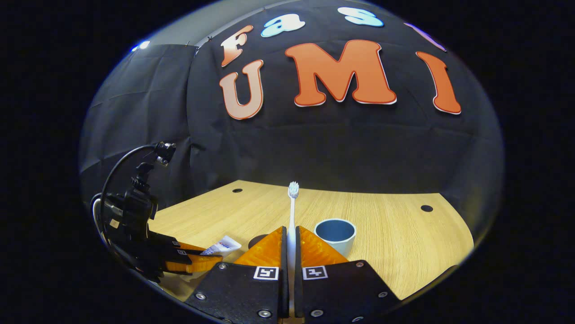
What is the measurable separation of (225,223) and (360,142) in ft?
1.879

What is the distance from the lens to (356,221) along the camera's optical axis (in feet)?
1.252

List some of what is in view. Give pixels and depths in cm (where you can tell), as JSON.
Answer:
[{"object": "tube", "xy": [222, 246]}, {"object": "cup", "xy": [336, 235], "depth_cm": 26.5}, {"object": "white toothbrush", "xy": [293, 212]}]

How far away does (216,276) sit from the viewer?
55 millimetres

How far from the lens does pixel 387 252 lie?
0.226 m

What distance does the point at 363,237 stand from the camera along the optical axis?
0.305 m

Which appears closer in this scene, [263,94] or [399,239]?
[399,239]

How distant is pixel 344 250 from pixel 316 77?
59.1 cm

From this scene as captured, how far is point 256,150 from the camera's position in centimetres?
73.4

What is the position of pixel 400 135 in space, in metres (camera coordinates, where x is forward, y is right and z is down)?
(0.379, 0.399, -0.161)

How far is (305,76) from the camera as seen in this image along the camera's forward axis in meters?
0.429

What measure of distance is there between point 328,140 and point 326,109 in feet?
0.451

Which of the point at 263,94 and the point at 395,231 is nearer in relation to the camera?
the point at 395,231

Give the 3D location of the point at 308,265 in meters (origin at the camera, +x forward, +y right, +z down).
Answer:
(0.078, 0.015, 0.065)

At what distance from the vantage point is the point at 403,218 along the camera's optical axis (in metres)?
0.320

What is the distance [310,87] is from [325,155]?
0.310 metres

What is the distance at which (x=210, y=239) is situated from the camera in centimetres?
36.1

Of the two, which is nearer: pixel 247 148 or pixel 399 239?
pixel 399 239
